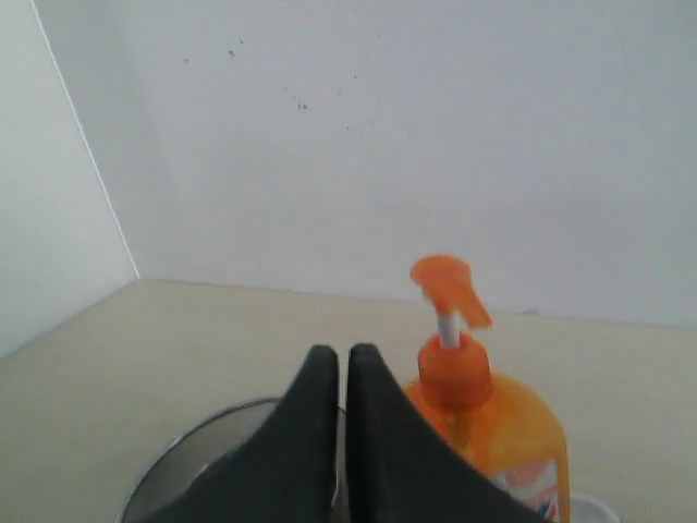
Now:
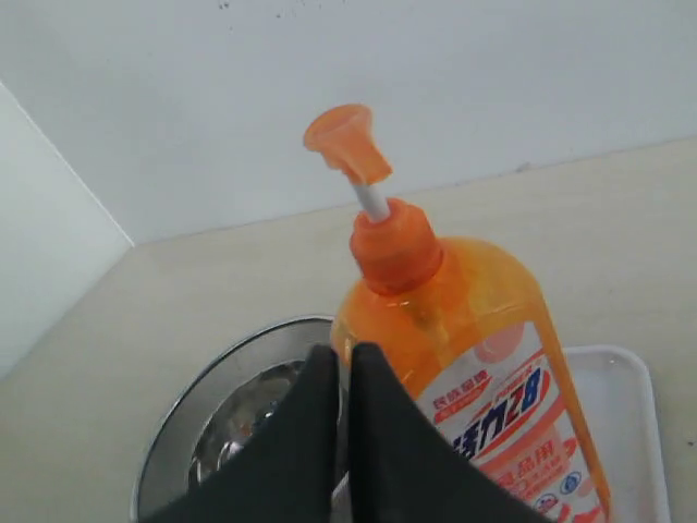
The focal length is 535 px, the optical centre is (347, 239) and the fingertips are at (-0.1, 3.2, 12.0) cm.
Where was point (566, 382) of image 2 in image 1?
[566, 519]
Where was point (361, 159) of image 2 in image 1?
[465, 307]
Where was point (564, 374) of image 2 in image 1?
[567, 513]
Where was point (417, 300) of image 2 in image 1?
[462, 421]
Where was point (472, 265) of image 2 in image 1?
[514, 405]
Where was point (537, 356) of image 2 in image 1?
[550, 491]
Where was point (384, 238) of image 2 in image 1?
[450, 364]
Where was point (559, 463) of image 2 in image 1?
out of view
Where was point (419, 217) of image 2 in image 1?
[483, 356]
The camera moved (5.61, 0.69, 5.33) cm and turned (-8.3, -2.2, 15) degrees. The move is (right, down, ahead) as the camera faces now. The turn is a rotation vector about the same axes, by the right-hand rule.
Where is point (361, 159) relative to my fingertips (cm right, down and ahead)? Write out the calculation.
Match in image 1: (465, 307)
Lens distortion: small
Corrected for the turn = (465, 307) rotated by (8.3, 2.2, -15) degrees = (490, 195)
Shift in x = 490 - 361 = 129 px
Pixels from centre = 490 - 347 = 143 px
Depth = (focal length * move right - pixels from centre * move ahead) / shift = (535 * 5.61 - 143 * 5.33) / 129 = (3001.35 - 762.19) / 129 = 2239.16 / 129 = 17.4 cm
Right of the camera = (x - centre x) * depth / focal length = (361 - 347) * 17.4 / 535 = 0.5 cm
Down from the camera = (y - centre y) * depth / focal length = (159 - 239) * 17.4 / 535 = -2.6 cm
Offset = (right, down, depth) - fingertips = (0.5, -2.6, 17.4) - (-0.1, 3.2, 12.0) = (0.6, -5.8, 5.4) cm
Between the fingers? no
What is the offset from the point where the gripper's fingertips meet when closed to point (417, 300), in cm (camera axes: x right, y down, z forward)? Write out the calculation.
Match in image 1: (462, 421)
Lens distortion: small
Corrected for the turn = (462, 421) rotated by (8.3, 2.2, -15) degrees = (512, 303)
Shift in x = 512 - 417 = 95 px
Pixels from centre = 512 - 347 = 165 px
Depth = (focal length * move right - pixels from centre * move ahead) / shift = (535 * 5.61 - 165 * 5.33) / 95 = (3001.35 - 879.45) / 95 = 2121.9 / 95 = 22.3 cm
Right of the camera = (x - centre x) * depth / focal length = (417 - 347) * 22.3 / 535 = 2.9 cm
Down from the camera = (y - centre y) * depth / focal length = (300 - 239) * 22.3 / 535 = 2.5 cm
Offset = (right, down, depth) - fingertips = (2.9, 2.5, 22.3) - (-0.1, 3.2, 12.0) = (3.0, -0.7, 10.3) cm
Between the fingers? no
